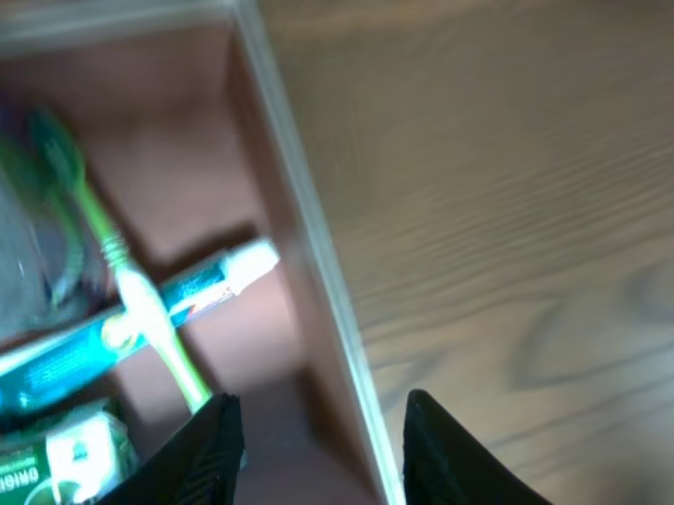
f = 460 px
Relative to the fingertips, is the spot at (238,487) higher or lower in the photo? lower
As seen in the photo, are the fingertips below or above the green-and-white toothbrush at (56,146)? below
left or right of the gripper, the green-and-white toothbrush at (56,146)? left
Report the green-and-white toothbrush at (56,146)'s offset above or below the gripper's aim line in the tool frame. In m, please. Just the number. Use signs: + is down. -0.032
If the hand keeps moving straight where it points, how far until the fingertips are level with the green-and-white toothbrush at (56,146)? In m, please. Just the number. 0.107
